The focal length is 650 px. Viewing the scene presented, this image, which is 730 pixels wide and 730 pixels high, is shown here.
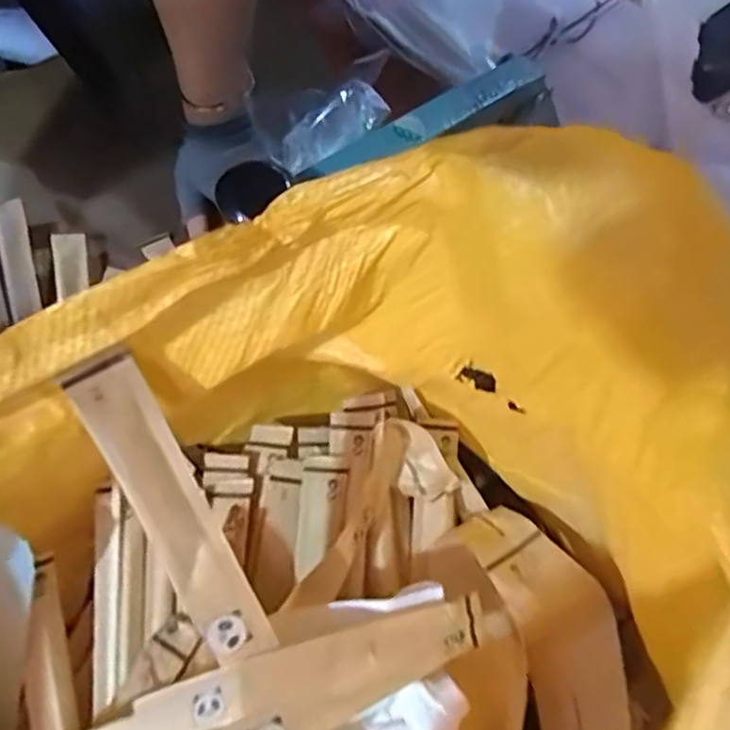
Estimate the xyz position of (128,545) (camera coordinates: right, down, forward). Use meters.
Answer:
(-0.120, 0.091, 0.351)

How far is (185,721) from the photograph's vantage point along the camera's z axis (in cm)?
27.9

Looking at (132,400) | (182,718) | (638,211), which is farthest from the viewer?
(182,718)

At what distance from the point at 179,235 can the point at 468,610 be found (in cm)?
39.9

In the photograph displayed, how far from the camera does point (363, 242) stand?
0.239m

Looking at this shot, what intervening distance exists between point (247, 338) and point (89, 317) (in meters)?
0.058

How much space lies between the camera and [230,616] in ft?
0.906

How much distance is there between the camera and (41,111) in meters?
0.650

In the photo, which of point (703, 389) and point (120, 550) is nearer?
point (703, 389)

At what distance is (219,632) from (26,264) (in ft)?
1.291

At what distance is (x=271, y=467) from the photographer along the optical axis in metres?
0.363

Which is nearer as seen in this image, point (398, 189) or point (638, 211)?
point (638, 211)

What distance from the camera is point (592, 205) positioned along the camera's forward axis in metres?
0.171

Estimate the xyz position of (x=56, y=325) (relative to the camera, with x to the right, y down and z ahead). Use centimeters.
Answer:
(-9.6, -1.3, 21.2)

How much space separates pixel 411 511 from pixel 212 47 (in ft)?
1.188

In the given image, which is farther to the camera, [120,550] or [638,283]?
[120,550]

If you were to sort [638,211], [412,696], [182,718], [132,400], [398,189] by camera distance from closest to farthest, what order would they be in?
[638,211] → [398,189] → [132,400] → [182,718] → [412,696]

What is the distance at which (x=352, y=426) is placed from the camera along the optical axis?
1.200ft

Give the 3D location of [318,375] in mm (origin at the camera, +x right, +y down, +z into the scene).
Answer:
(-25, 5, 366)

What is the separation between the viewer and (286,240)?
0.737 feet

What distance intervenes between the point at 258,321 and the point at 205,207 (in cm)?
34.1

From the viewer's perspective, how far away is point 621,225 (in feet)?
0.547

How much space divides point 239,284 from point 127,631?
20.4 cm
